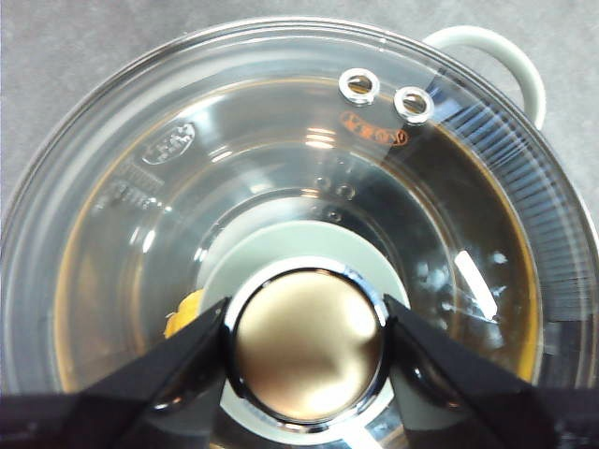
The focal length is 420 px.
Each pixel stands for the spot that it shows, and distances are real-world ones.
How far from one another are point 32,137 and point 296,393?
306 mm

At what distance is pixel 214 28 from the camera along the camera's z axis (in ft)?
0.568

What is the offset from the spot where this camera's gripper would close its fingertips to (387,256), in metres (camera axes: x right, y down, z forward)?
(0.045, -0.009, 0.104)

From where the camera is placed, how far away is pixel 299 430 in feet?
0.340

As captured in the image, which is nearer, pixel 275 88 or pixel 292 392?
pixel 292 392

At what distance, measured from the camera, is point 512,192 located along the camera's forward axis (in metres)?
0.186

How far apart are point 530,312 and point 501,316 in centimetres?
1.4

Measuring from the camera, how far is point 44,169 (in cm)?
16.3

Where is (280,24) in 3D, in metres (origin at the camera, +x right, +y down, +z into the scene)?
(-0.011, -0.082, 0.175)

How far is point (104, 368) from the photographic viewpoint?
191 millimetres

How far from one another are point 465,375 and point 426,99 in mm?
133

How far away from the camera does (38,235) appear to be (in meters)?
0.167

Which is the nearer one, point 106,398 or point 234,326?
point 106,398

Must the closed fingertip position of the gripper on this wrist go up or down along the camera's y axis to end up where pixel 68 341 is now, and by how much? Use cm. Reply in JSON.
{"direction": "down", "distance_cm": 2.3}

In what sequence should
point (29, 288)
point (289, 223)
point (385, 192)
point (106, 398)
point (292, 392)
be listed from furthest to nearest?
point (385, 192), point (29, 288), point (289, 223), point (292, 392), point (106, 398)

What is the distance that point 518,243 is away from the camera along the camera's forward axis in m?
0.190

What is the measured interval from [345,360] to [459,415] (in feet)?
0.109

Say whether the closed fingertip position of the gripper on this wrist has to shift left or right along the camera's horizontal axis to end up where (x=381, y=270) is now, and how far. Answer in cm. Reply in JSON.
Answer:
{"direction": "right", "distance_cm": 2.3}

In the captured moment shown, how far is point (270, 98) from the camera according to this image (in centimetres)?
18.9

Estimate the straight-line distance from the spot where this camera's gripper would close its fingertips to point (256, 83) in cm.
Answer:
10.4

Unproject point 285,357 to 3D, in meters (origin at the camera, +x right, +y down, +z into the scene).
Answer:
(-0.005, 0.033, 0.104)

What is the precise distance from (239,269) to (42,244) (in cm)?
9.5

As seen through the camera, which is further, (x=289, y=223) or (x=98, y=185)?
(x=98, y=185)

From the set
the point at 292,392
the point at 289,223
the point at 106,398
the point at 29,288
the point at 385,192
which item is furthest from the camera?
the point at 385,192

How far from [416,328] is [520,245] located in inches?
4.32

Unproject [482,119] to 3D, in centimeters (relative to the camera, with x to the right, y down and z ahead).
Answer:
(7.5, -4.5, 18.2)

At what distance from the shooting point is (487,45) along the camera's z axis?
20.5 cm
